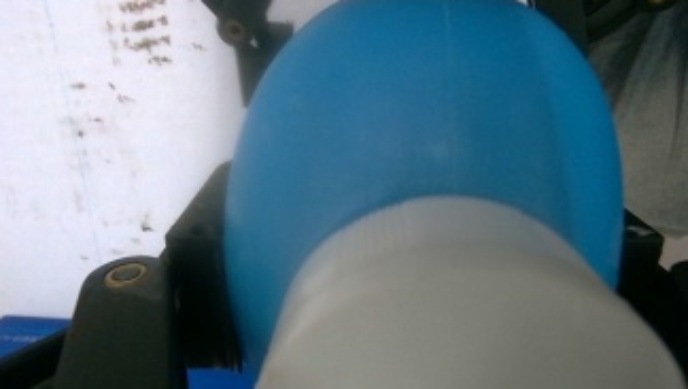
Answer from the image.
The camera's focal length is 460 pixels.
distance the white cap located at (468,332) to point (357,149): 38 mm.
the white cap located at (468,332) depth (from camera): 54 mm.
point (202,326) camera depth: 97 mm.
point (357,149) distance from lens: 82 mm.
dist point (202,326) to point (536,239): 68 mm.
